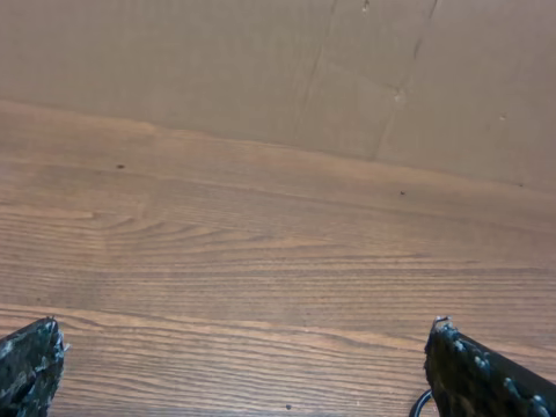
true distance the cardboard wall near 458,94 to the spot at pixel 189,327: 56.6 cm
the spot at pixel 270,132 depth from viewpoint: 61.3 cm
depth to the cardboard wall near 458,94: 62.6 cm
